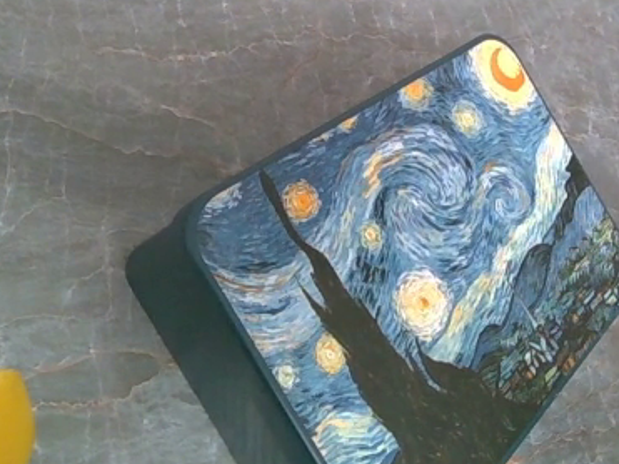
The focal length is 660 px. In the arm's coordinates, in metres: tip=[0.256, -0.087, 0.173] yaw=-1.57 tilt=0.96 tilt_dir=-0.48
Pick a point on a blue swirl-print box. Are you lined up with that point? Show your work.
Blue swirl-print box: at (392, 291)
Where the gripper would land if lowered straight down: (82, 407)
Error right in the image: about 0.076 m
Error up in the image: about 0.036 m
Image right, in the arm's axes = (cos(yaw), sin(yaw)) = (cos(-1.57), sin(-1.57)) = (0.001, -1.000)
Image up, in the arm's axes = (-sin(yaw), cos(yaw)) = (1.000, 0.001)
Move = error right * image right + error up * image up = 0.076 * (0.001, -1.000) + 0.036 * (1.000, 0.001) = (0.036, -0.076) m
Target = tip + move = (0.256, -0.087) + (0.036, -0.076) = (0.292, -0.163) m
Distance to move = sqrt(0.036^2 + (-0.076)^2) = 0.084 m
Lined up (within 0.02 m)? 0.084 >= 0.02, so no
